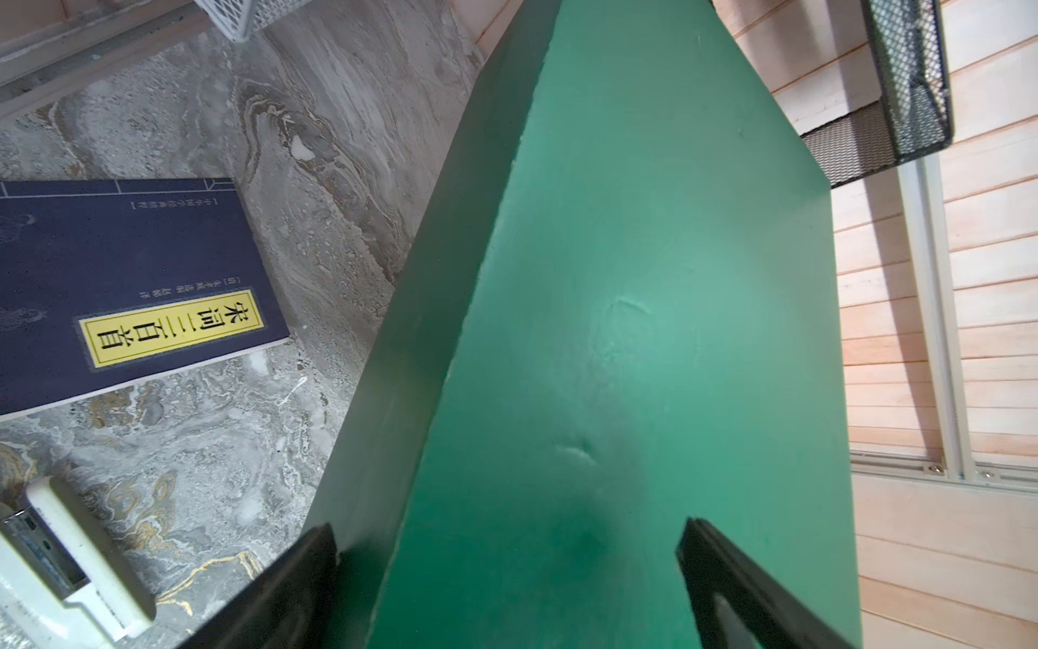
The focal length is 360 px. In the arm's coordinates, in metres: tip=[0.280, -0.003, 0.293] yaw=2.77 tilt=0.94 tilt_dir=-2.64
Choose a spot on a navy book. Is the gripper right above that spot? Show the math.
Navy book: pixel (138, 293)
Where the gripper would land: (288, 450)
Offset right in the picture ≈ -0.102 m
Offset up in the picture ≈ 0.104 m
Picture right, in the arm's axes = (cos(yaw), sin(yaw)) = (cos(2.77), sin(2.77)) = (-0.932, 0.363)
Picture up, in the arm's axes = (-sin(yaw), cos(yaw)) = (-0.363, -0.932)
Move = offset right * picture right + offset up * picture up = -0.102 * (-0.932, 0.363) + 0.104 * (-0.363, -0.932) = (0.057, -0.134) m
Target = tip + move = (0.280, -0.003) + (0.057, -0.134) = (0.337, -0.137) m
Distance to move = sqrt(0.057^2 + (-0.134)^2) = 0.146 m
Lined up (within 0.02 m)? 0.146 >= 0.02, so no
